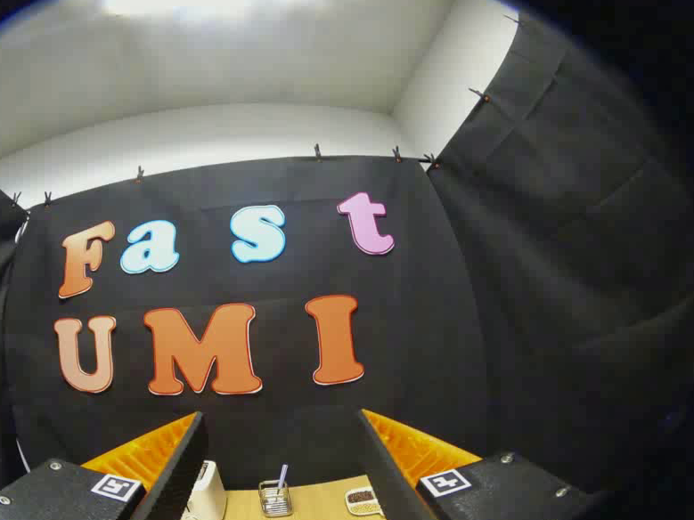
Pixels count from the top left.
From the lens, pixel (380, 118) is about 241.5 cm away.
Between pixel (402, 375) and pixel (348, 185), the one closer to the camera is pixel (402, 375).
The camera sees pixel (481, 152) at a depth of 105.2 cm.
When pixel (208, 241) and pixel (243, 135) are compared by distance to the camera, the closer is pixel (208, 241).
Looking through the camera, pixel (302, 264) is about 90.7 cm away.
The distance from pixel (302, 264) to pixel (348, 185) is 46.2 cm.
